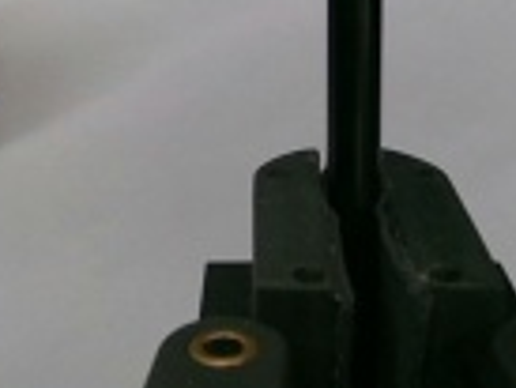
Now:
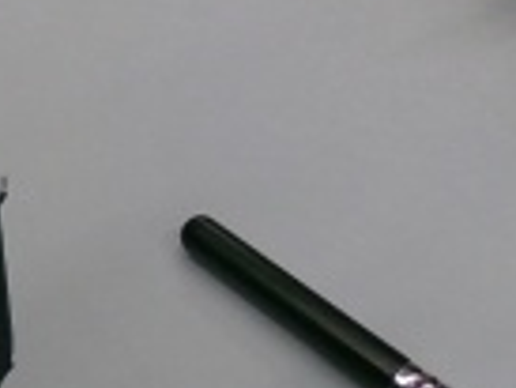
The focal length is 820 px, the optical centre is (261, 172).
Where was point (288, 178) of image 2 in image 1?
out of view
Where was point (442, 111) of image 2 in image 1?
out of view
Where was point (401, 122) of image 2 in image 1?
out of view
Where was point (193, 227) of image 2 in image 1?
out of view
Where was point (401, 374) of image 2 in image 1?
out of view
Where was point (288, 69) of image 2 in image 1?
out of view
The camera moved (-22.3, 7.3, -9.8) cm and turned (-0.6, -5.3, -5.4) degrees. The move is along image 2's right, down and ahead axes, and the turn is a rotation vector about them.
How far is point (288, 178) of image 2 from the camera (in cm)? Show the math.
Match in image 1: out of view, so can't triangulate
Depth ≈ 25.5 cm
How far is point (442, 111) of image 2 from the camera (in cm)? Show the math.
Match in image 1: out of view, so can't triangulate
Depth ≈ 27.8 cm
